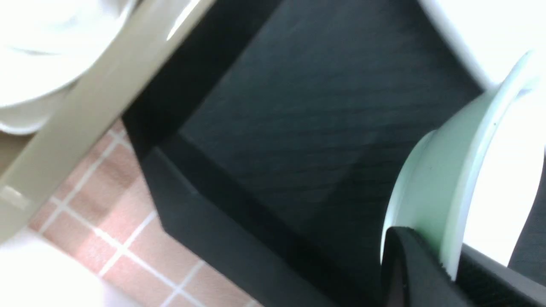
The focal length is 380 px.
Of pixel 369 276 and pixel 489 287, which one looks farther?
pixel 369 276

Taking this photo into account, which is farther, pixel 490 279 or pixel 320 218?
pixel 320 218

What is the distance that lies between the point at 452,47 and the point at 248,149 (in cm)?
12.5

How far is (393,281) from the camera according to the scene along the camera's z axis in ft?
0.29

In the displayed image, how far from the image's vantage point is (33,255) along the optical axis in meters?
0.21

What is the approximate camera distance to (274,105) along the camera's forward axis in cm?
21.0

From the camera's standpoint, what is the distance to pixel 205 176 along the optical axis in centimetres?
20.4

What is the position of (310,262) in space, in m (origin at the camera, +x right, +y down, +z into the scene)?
(0.020, 0.059, 0.219)

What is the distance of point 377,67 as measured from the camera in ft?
0.69

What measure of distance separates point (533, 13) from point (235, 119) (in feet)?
0.58

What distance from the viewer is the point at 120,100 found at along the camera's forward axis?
0.12 m

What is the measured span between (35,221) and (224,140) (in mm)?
108

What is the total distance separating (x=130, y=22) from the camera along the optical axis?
114 millimetres

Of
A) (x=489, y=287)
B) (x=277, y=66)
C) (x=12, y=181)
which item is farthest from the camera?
(x=277, y=66)

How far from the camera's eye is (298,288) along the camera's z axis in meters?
0.21

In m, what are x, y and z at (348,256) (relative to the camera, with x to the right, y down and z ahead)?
(0.045, 0.059, 0.234)

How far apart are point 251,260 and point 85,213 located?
93 millimetres

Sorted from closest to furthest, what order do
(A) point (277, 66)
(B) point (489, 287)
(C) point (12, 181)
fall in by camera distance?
(B) point (489, 287), (C) point (12, 181), (A) point (277, 66)

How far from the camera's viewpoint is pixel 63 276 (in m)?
0.21

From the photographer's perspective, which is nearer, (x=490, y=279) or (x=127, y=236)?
(x=490, y=279)

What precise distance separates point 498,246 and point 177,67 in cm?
17.1

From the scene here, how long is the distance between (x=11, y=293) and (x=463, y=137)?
23.4cm

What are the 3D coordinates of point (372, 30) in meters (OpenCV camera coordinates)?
(0.052, -0.069, 0.207)
